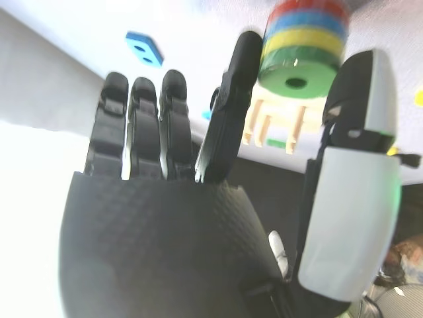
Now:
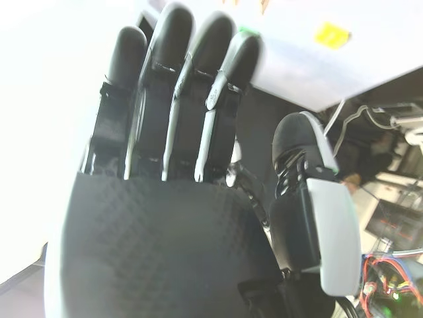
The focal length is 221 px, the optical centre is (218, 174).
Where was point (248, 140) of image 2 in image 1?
[288, 219]
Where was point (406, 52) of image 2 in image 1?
out of view
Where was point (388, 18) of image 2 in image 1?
out of view
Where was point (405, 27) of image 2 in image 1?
out of view
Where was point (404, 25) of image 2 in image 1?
out of view
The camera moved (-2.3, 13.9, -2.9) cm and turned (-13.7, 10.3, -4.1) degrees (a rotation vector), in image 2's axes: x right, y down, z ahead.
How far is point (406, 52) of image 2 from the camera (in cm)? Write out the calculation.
Match in image 1: out of view, so can't triangulate
Estimated depth: about 35.0 cm
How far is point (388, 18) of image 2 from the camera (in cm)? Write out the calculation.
Match in image 1: out of view, so can't triangulate
Estimated depth: about 30.2 cm
